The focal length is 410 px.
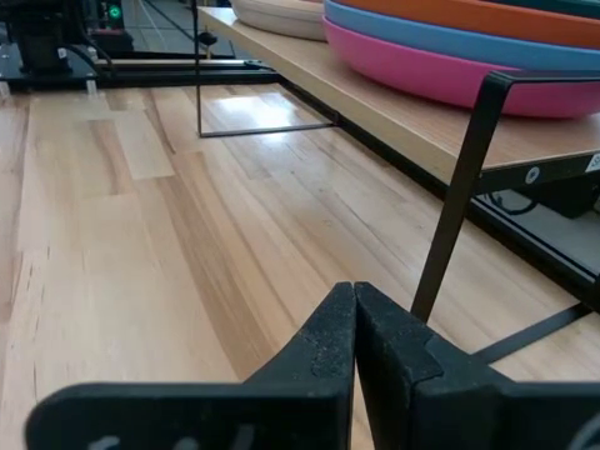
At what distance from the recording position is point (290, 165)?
484 millimetres

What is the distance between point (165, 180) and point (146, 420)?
0.41 metres

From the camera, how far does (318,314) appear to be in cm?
8.4

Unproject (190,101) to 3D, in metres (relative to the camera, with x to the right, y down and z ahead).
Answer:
(-0.166, -0.188, 0.627)

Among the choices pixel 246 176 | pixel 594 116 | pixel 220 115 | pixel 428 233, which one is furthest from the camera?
pixel 220 115

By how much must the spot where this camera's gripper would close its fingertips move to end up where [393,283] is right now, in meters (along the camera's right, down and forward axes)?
(0.060, 0.028, 0.217)

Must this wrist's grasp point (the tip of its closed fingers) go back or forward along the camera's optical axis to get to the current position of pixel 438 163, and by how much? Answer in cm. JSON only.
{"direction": "forward", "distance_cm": 6.2}

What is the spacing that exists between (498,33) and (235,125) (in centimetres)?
43.9

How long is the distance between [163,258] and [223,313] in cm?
7.5

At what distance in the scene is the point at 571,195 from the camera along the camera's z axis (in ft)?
7.24

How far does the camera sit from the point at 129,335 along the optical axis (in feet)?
0.83

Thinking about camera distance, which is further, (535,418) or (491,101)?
(491,101)

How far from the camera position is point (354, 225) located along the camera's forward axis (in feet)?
1.28

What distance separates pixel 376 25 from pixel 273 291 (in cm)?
18.9

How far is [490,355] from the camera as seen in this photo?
0.886 feet

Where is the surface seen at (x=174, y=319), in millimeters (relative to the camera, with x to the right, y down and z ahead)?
(-82, 62, 268)

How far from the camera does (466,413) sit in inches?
1.66

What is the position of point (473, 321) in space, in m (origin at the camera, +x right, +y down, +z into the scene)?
(0.130, 0.073, 0.298)

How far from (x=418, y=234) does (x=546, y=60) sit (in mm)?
231

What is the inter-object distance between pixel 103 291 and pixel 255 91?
0.52m

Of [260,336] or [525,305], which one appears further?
[525,305]

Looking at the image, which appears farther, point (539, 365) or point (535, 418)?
point (539, 365)

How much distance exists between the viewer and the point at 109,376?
22.9 centimetres

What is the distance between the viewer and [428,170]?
0.577ft

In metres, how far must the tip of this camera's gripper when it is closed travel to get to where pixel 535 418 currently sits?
0.07

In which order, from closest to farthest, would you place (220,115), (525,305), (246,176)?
(525,305), (246,176), (220,115)

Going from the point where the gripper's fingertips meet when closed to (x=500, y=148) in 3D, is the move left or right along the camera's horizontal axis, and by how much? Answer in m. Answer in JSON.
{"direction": "right", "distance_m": 0.074}
